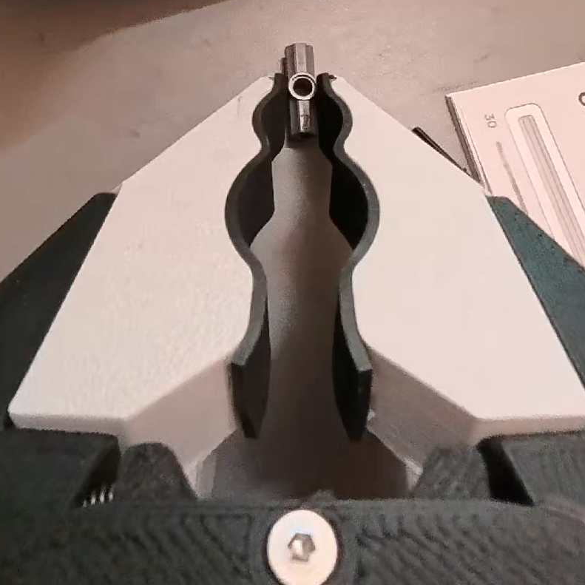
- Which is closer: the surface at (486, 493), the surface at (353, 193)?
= surface at (486, 493)
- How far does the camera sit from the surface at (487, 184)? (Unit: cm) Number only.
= 14.9
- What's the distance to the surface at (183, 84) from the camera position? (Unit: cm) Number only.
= 14.5
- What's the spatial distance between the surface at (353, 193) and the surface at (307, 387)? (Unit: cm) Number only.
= 6.1
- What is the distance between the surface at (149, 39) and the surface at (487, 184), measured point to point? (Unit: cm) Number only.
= 9.5
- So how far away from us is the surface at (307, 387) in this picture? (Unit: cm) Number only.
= 14.8
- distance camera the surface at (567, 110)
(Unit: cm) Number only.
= 15.1
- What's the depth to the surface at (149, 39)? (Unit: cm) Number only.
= 14.4
